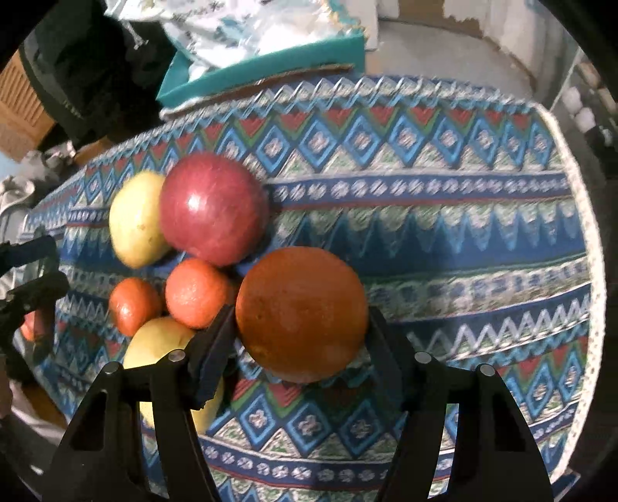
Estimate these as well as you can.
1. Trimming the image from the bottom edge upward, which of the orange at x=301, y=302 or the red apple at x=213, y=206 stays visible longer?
the red apple
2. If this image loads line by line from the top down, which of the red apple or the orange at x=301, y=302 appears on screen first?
the red apple
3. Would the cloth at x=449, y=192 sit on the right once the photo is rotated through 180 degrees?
no
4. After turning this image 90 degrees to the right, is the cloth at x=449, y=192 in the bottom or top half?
bottom
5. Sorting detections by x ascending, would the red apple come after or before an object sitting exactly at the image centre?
before
